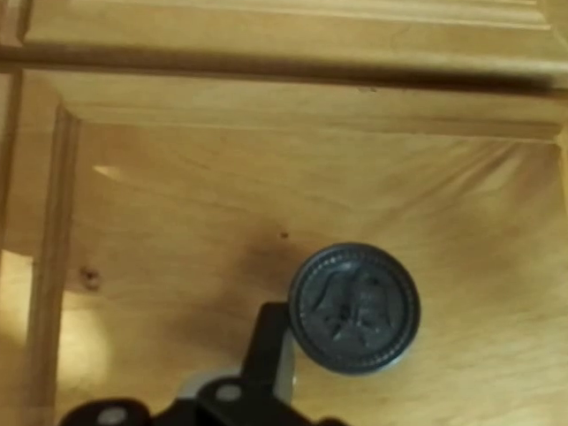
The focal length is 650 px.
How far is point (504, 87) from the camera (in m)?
0.21
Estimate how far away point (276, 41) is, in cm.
19.6
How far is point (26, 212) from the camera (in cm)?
16.7
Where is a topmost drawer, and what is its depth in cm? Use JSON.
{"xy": [453, 201], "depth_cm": 18.3}
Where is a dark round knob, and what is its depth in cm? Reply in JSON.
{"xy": [353, 308], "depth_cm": 14.9}
